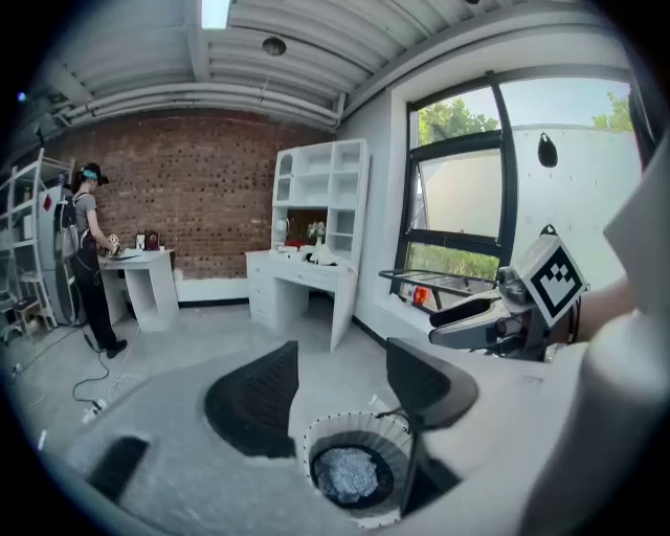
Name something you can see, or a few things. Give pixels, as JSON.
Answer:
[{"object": "person", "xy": [89, 262]}, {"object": "basket", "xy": [351, 430]}, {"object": "garment", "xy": [349, 474]}]

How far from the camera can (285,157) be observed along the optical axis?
157.4 cm

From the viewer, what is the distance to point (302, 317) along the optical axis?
1.810 meters

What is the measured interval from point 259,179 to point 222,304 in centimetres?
171.8

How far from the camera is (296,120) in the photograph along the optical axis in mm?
1747

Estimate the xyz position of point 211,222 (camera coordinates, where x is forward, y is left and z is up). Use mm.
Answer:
(1601, 1577, 505)

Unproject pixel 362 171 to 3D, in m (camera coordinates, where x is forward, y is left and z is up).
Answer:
(1.345, -0.207, 0.861)

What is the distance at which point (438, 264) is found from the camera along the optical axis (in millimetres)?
1321

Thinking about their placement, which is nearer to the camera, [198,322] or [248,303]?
[198,322]

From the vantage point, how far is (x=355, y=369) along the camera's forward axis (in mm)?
1117

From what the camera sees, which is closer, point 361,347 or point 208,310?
point 361,347

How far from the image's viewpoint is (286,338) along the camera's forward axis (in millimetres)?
1399

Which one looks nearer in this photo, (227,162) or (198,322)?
(198,322)

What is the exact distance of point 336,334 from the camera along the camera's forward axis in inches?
52.10

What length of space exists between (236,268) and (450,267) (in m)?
2.424

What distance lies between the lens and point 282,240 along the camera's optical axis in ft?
6.135

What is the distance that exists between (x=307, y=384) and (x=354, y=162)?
2.022 metres

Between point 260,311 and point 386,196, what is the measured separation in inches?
67.32
